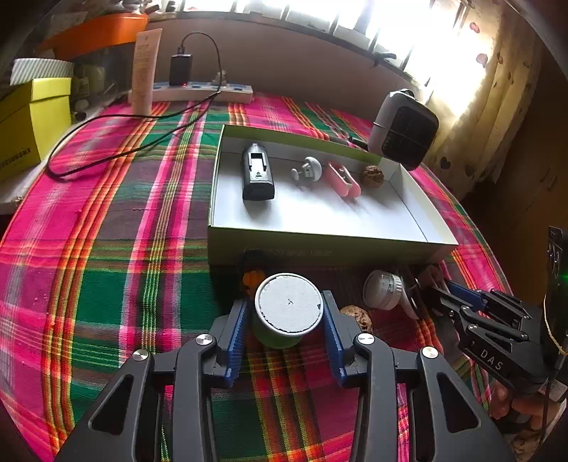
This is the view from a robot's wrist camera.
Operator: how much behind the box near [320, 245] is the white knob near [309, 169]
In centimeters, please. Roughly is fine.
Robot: Approximately 8 centimetres
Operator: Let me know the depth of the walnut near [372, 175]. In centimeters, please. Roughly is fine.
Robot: Approximately 24 centimetres
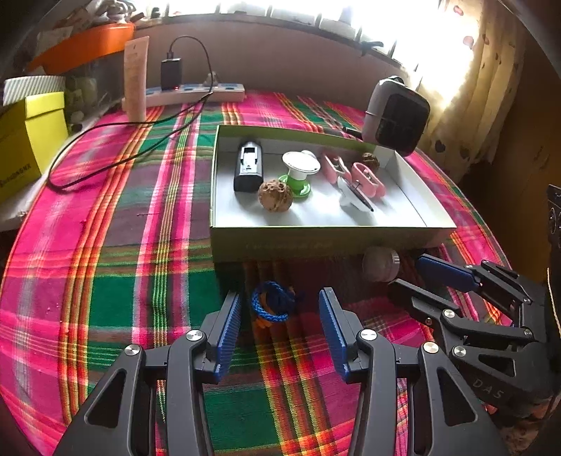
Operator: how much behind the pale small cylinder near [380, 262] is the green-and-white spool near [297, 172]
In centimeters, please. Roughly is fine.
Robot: Approximately 4 centimetres
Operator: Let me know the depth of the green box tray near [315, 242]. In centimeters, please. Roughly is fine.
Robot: Approximately 14 centimetres
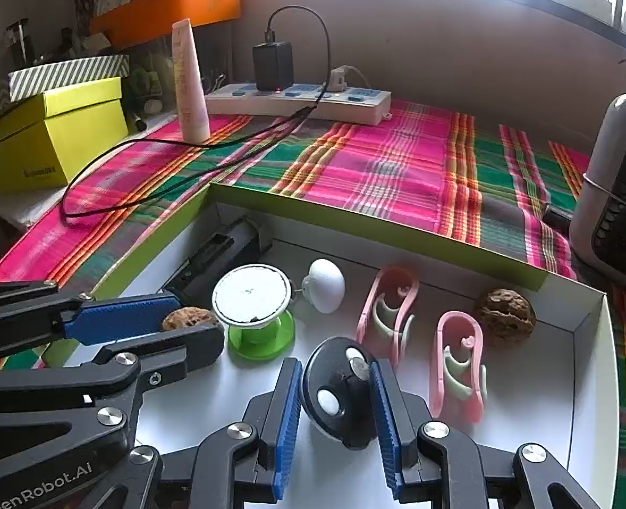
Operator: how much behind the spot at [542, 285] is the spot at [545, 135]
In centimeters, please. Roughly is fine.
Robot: Approximately 27 centimetres
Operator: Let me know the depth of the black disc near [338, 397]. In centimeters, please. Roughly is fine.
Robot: Approximately 11 centimetres
